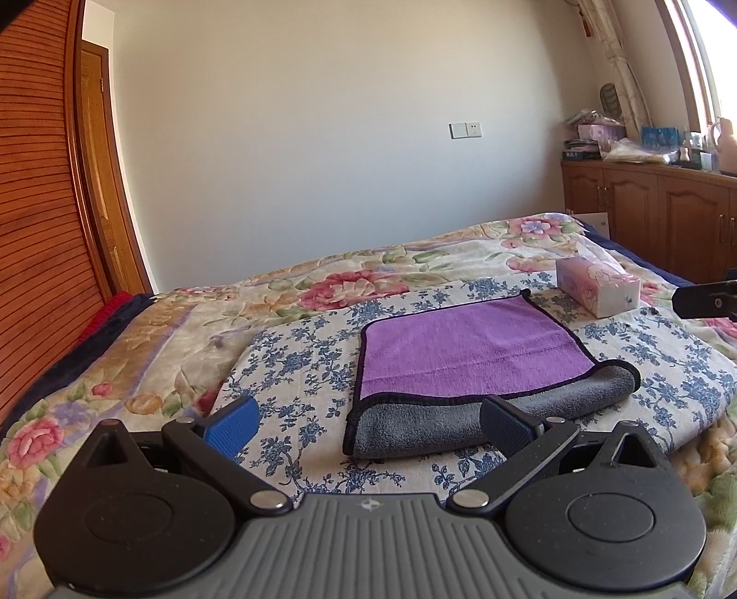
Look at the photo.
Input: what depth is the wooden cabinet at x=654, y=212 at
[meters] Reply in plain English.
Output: The range from the camera to the wooden cabinet at x=654, y=212 is 1.032 meters.
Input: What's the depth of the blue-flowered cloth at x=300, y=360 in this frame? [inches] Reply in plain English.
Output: In this image, the depth of the blue-flowered cloth at x=300, y=360 is roughly 20.0 inches.
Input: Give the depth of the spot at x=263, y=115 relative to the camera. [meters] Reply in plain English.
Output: From the lens, the spot at x=263, y=115 is about 1.494 meters away.
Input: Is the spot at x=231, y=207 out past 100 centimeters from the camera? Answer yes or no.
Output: Yes.
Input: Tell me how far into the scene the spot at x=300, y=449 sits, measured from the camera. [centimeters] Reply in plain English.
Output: Looking through the camera, the spot at x=300, y=449 is about 32.1 centimeters away.
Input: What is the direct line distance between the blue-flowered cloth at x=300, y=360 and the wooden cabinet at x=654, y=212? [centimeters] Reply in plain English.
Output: Measured in 3D, the distance from the blue-flowered cloth at x=300, y=360 to the wooden cabinet at x=654, y=212 is 150.1 centimeters.
